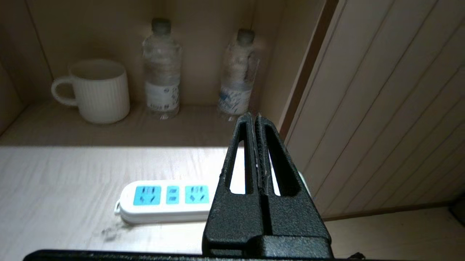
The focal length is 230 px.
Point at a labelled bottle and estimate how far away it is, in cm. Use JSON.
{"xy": [162, 51], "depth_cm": 41.7}
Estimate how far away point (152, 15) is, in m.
0.433
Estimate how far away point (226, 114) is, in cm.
54.1
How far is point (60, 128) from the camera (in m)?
0.453
